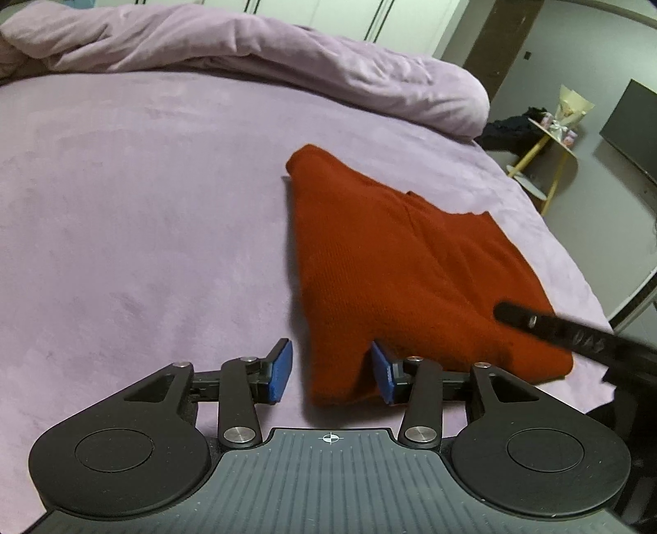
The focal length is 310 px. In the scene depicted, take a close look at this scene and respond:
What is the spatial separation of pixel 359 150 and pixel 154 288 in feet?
1.28

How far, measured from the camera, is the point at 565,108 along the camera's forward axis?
1358 millimetres

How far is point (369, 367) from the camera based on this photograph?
151 mm

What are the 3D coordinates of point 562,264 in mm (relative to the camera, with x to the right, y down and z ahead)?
(450, -13, 469)

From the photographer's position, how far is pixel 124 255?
0.20 metres

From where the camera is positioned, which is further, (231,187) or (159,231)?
(231,187)

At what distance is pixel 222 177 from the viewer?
12.26 inches

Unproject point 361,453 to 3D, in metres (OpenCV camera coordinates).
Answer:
(0.007, 0.038, 0.057)

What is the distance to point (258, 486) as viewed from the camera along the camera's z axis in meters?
0.05

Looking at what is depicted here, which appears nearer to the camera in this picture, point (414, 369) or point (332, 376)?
point (414, 369)

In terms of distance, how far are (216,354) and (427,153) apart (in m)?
0.58

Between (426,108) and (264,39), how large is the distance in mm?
456

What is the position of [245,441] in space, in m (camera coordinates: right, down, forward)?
(-0.019, 0.038, 0.059)

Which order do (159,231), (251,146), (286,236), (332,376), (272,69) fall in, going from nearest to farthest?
(332,376) < (159,231) < (286,236) < (251,146) < (272,69)

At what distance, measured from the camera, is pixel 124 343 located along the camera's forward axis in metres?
0.16

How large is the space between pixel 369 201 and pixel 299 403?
160 mm

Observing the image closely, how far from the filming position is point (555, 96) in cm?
169.6

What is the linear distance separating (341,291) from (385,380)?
0.08 metres

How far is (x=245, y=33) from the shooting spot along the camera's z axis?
1.770 ft

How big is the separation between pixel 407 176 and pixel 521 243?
0.23 metres

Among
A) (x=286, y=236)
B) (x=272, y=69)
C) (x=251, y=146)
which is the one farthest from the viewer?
(x=272, y=69)

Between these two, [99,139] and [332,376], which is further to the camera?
[99,139]

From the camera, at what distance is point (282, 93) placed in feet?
1.94
